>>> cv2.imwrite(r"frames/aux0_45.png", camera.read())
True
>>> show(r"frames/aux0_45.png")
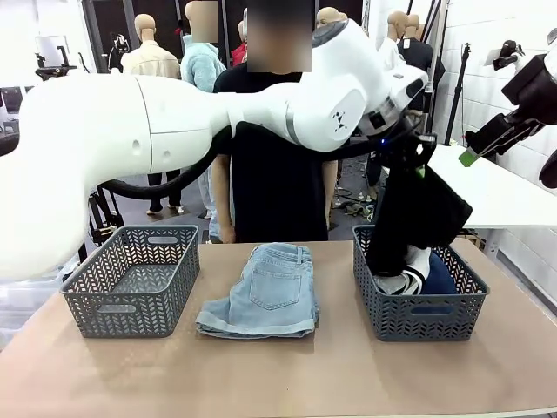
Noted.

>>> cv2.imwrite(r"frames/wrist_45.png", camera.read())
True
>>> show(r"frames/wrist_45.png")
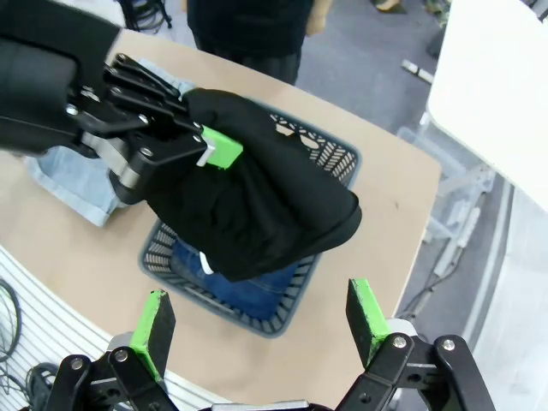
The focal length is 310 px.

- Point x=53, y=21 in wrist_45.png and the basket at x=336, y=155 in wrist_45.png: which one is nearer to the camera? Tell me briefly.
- That's point x=53, y=21 in wrist_45.png.
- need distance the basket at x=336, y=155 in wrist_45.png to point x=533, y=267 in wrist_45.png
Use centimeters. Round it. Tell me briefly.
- That's roughly 149 cm.
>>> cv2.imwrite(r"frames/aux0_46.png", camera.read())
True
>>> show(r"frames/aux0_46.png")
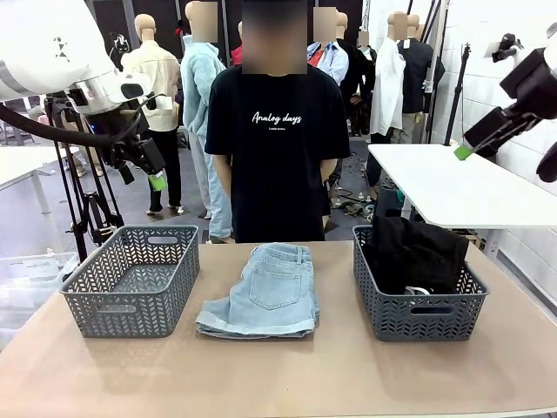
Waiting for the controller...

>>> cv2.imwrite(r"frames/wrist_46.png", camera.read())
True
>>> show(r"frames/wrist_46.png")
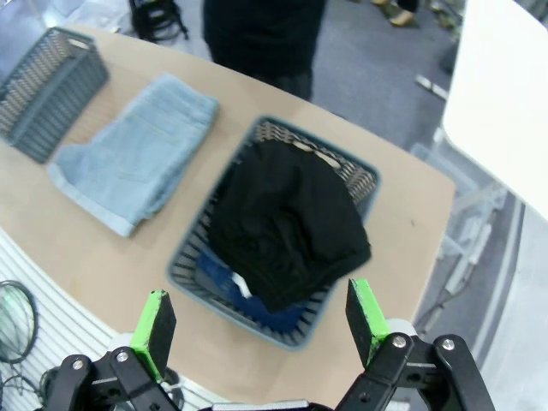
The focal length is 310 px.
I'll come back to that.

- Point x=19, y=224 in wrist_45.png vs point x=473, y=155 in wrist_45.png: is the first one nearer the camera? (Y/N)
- Y
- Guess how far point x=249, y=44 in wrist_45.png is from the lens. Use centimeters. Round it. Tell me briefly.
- Point x=249, y=44 in wrist_45.png sits about 69 cm away.
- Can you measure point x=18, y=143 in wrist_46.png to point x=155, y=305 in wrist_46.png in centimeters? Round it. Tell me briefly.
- About 61 cm apart.
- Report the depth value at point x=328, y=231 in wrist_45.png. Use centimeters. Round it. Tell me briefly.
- Estimated at 25 cm.
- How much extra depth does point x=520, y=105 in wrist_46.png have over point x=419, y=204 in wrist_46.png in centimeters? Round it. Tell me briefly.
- 13 cm.
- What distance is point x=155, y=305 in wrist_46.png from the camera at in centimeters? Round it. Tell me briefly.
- It's 12 cm away.
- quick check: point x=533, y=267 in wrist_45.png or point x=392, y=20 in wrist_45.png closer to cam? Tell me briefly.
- Point x=533, y=267 in wrist_45.png is the nearer one.
